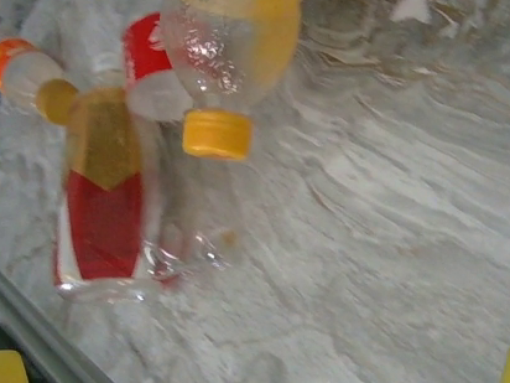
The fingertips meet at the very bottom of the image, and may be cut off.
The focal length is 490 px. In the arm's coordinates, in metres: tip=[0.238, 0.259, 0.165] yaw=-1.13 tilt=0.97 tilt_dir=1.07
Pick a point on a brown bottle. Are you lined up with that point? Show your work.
Brown bottle: pixel (98, 200)
Going straight down, the gripper lands at: (496, 344)
Gap right in the picture ≈ -0.203 m
Gap up in the picture ≈ 0.087 m
Picture right, in the arm's axes = (cos(yaw), sin(yaw)) = (cos(-1.13), sin(-1.13)) = (0.427, -0.904)
Picture up, in the arm's axes = (-sin(yaw), cos(yaw)) = (0.904, 0.427)
Move = gap right × picture right + gap up × picture up = -0.203 × (0.427, -0.904) + 0.087 × (0.904, 0.427) = (-0.008, 0.221) m
Target = tip + move = (0.238, 0.259) + (-0.008, 0.221) = (0.230, 0.480) m
Distance to move = √((-0.008)² + 0.221²) = 0.221 m
Lined up (within 0.02 m)? 0.221 ≥ 0.02, so no
